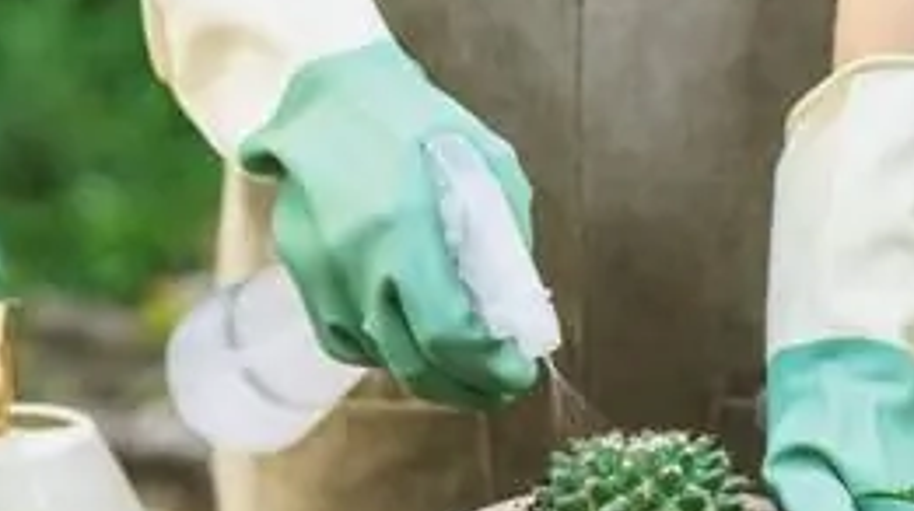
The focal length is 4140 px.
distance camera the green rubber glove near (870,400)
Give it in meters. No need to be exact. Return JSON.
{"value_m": 1.5}
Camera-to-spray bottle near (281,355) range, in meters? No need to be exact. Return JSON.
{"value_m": 1.6}
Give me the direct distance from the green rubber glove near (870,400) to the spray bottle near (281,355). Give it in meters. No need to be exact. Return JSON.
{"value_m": 0.3}
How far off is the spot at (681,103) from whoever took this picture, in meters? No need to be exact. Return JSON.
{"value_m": 1.7}
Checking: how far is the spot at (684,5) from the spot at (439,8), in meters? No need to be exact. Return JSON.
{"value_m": 0.1}
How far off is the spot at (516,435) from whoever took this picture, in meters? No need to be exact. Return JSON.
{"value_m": 1.8}
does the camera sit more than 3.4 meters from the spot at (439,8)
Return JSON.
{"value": false}
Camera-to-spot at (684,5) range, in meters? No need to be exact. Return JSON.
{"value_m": 1.7}
